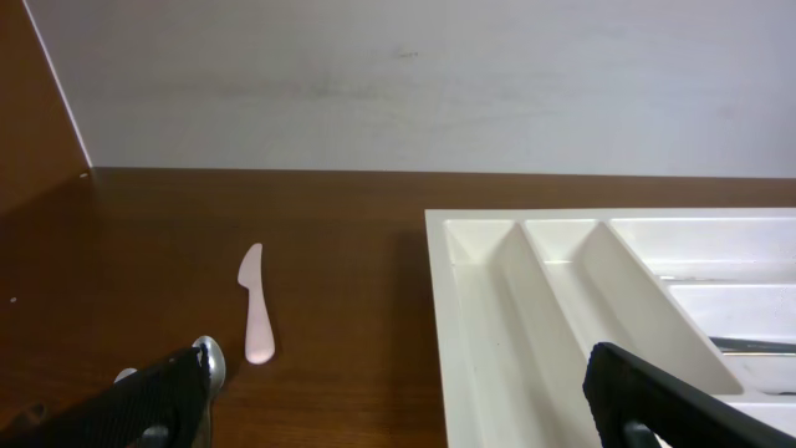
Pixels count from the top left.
Q: how far are the fingertips from the pale plastic utensil seen at 261,349? About 0.24 metres from the pale plastic utensil seen at 261,349.
